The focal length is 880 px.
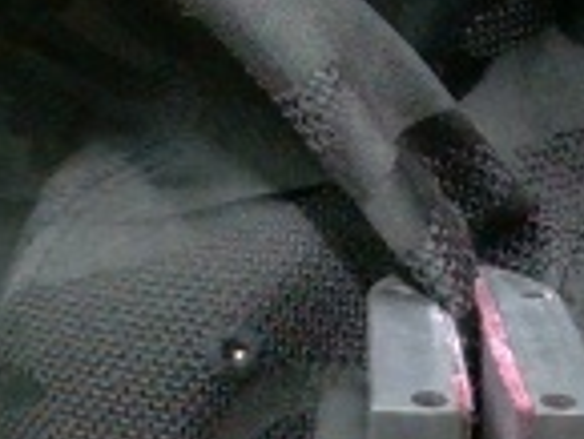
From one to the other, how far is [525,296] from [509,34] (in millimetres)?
71

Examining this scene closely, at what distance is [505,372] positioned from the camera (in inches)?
3.25

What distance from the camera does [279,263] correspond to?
0.380ft

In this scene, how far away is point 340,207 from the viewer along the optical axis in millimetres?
122

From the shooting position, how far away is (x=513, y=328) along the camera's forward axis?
91 millimetres

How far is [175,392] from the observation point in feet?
0.354

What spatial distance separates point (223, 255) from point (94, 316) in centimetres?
1.8

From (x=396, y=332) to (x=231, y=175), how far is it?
48 millimetres

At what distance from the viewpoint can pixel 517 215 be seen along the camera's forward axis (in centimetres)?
12.6

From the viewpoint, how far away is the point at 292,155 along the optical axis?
0.129 m

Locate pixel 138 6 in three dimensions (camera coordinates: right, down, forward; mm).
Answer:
(-22, -31, 137)

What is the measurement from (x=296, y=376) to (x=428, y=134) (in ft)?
0.123

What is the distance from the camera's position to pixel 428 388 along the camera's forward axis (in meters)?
0.081

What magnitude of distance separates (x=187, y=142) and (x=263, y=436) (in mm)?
51

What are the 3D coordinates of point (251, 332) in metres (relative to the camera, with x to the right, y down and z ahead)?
(-0.005, 0.014, 0.111)

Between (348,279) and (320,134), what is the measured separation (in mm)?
21

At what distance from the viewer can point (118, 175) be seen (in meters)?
0.143

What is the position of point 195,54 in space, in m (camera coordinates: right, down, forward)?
(-0.014, -0.024, 0.136)
